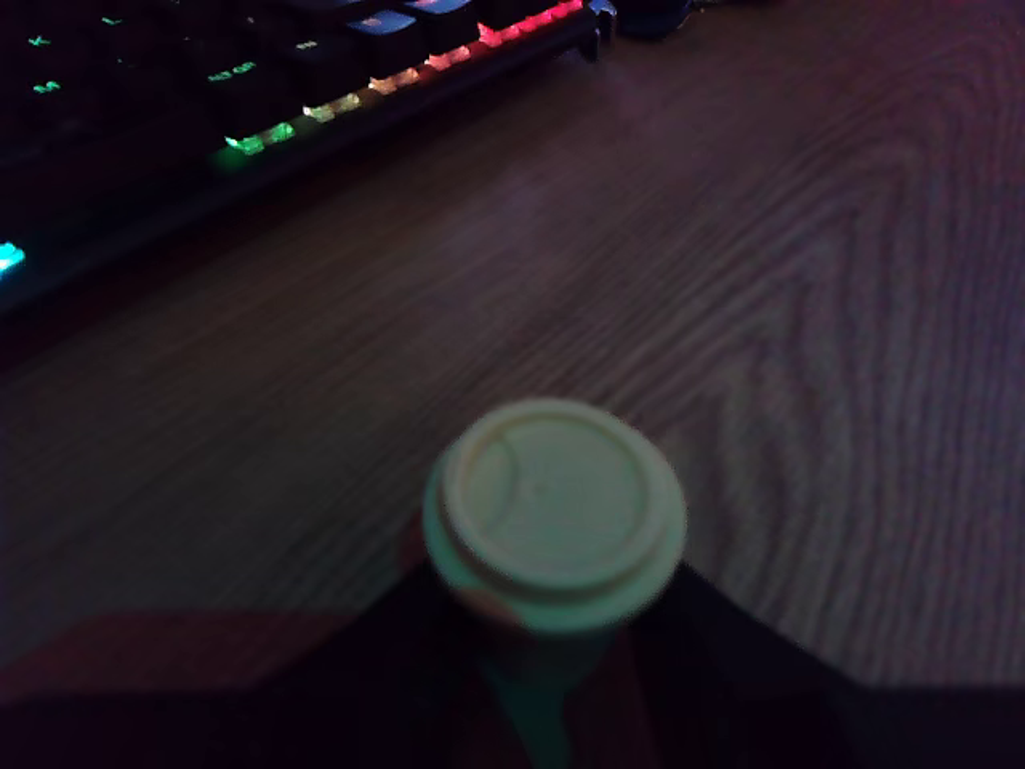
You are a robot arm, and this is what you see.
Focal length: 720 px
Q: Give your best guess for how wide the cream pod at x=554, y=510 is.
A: 3.5 centimeters
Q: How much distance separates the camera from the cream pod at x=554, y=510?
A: 9.7 centimeters
